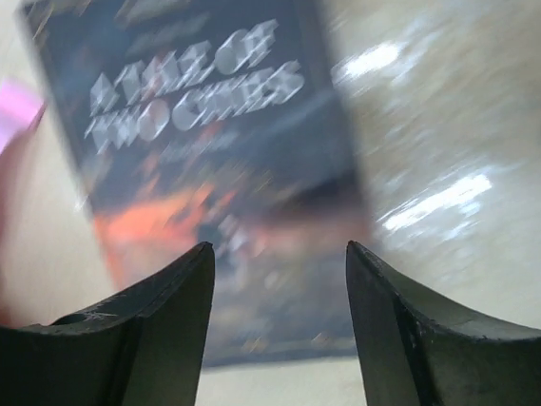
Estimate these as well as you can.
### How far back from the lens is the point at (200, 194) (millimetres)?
Around 214 millimetres.

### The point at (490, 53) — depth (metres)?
0.177 metres or so.

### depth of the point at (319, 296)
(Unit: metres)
The point at (319, 296) sits about 0.215 metres away.

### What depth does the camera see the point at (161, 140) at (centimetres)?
Maybe 21.0 centimetres.

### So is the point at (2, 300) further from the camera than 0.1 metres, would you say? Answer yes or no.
yes

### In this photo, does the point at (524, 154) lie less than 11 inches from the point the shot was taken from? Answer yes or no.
yes

